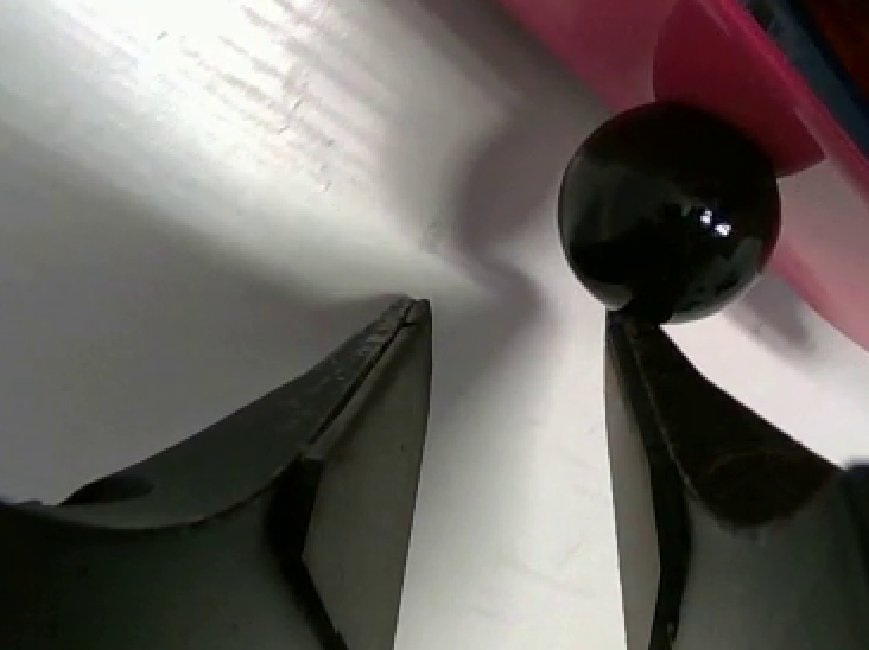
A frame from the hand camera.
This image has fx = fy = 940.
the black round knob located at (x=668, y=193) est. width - 3.1 centimeters
